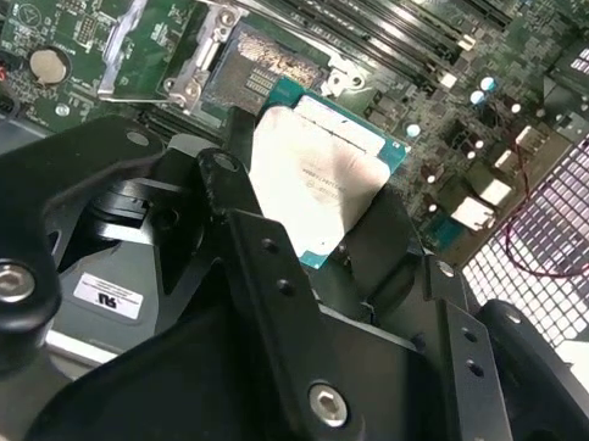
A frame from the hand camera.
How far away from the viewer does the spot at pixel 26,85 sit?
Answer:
28 centimetres
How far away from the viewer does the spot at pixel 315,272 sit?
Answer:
34 centimetres
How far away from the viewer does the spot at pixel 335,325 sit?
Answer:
9 centimetres
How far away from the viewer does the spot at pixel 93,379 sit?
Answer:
6 centimetres
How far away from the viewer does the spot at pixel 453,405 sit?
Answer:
8 centimetres
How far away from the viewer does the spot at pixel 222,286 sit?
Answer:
9 centimetres
